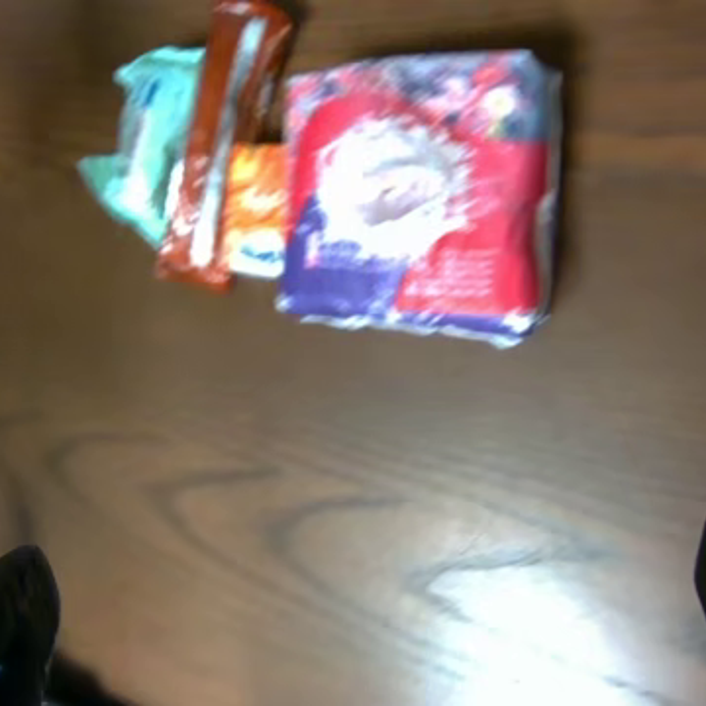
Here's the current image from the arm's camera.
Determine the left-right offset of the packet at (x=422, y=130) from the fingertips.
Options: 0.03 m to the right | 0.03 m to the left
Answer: 0.03 m to the right
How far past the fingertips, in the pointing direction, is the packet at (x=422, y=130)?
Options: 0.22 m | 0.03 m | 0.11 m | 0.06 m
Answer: 0.22 m
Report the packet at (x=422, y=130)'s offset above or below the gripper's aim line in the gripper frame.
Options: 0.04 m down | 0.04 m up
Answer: 0.04 m up
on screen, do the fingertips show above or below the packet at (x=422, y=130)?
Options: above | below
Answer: below
